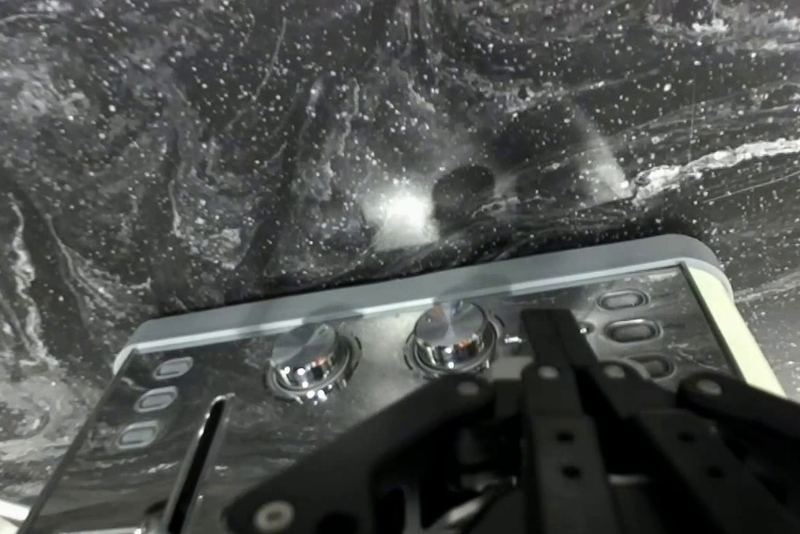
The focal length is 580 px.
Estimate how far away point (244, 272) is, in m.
0.266
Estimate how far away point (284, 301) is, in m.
0.263
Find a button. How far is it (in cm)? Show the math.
Location: (157, 398)
Edges: (135, 403), (177, 395)
Span in pixels = √((177 - 135)² + (403 - 395)²) = 43 px
Actual span ≈ 1.8 cm
Depth = focal length × actual span / span in pixels = 580 × 1.8 / 43 = 24.3 cm
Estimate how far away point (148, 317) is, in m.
0.283
